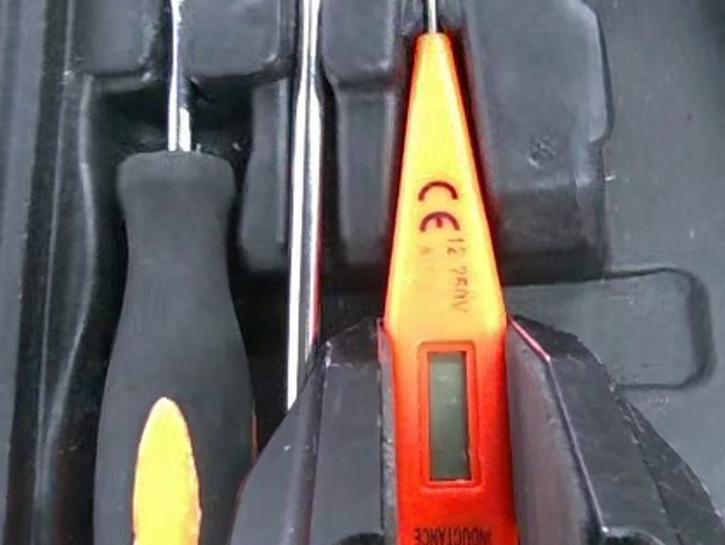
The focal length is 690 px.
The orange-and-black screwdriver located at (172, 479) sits 0.092 m from the camera.
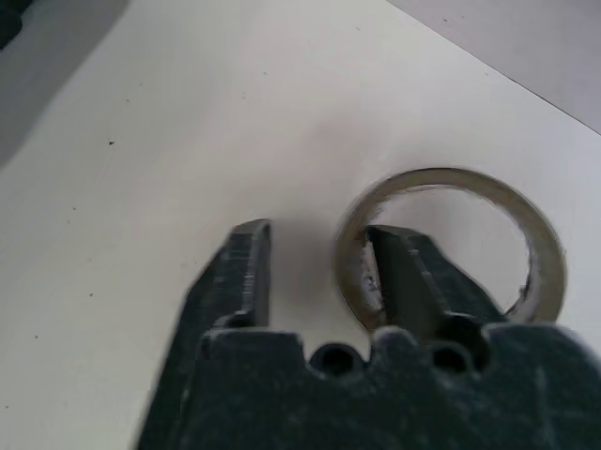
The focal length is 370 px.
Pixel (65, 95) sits 0.110 m from the camera.
